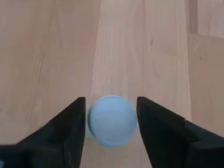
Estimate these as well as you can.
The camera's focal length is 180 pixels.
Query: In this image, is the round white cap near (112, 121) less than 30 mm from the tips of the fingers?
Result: Yes
